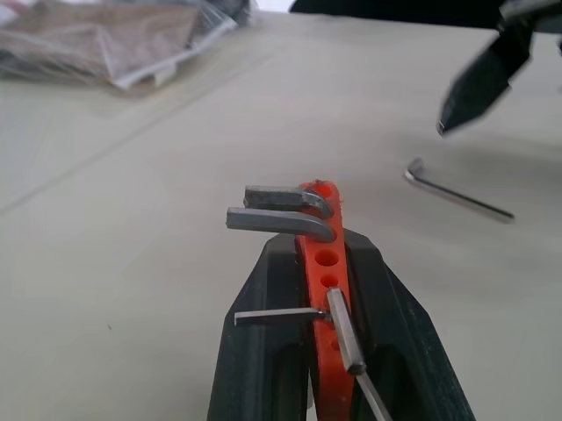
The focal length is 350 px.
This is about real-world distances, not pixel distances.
What's the straight distance from pixel x=259, y=212 over to pixel x=439, y=206? 6.4 inches.
depth from camera for pixel x=439, y=206 7.9 inches.
Less than 9.1 inches between the lens and pixel x=213, y=67? (Y/N) N.
Please tell me the depth of pixel x=259, y=212 as seen from the camera. 2.7 inches.
